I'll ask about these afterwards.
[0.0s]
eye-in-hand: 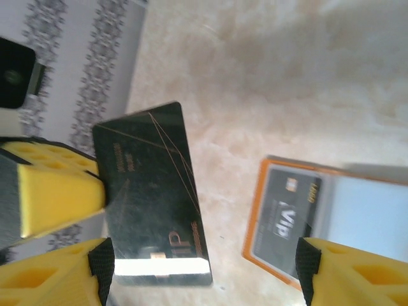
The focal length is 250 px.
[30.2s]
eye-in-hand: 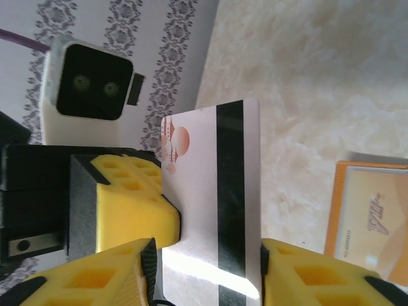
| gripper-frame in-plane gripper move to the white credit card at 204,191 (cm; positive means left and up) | (+0, +2) |
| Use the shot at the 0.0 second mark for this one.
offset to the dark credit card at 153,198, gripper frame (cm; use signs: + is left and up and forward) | (+2, +0, +3) |
